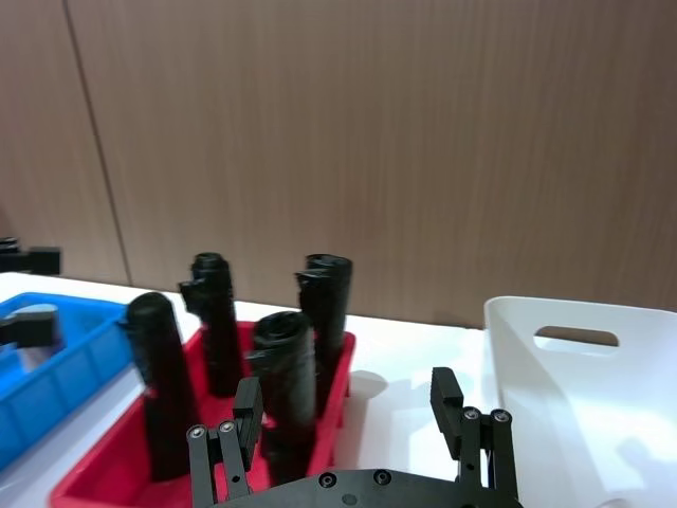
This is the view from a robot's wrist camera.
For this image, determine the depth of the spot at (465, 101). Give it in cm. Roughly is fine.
48 cm
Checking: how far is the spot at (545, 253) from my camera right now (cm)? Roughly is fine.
52 cm
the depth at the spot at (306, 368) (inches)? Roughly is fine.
12 in
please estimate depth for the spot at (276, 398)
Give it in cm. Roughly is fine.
29 cm
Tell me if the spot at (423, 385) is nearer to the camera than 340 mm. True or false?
False
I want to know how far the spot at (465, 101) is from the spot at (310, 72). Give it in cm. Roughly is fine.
19 cm
